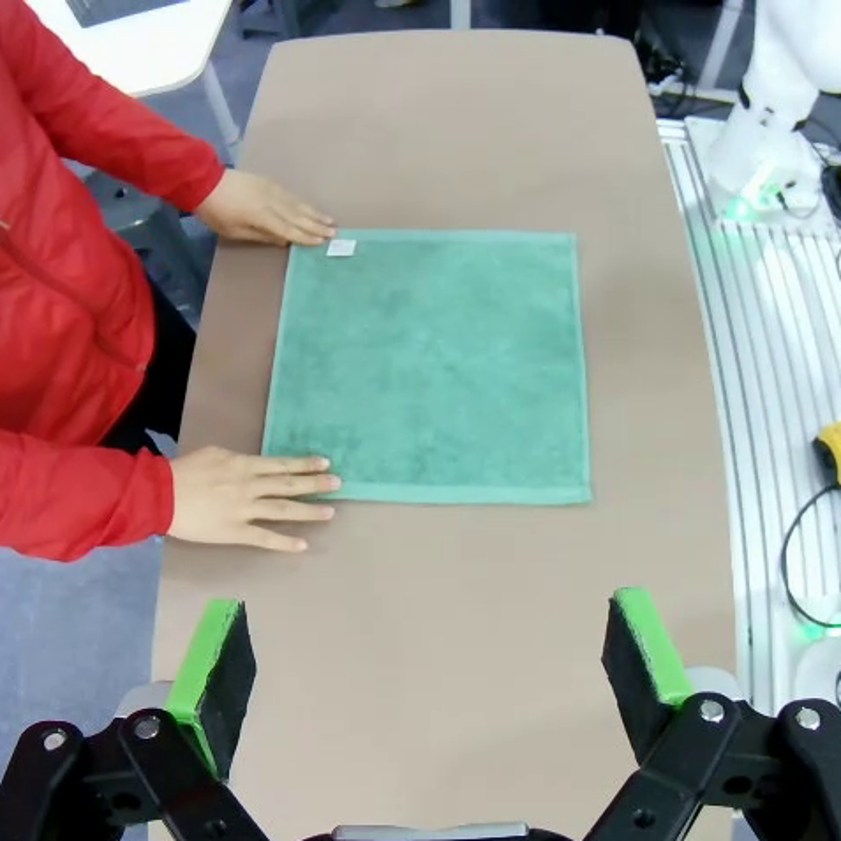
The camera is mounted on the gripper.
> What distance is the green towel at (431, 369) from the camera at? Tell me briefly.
0.697 meters or so.
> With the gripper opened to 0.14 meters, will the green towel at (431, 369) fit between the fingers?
no
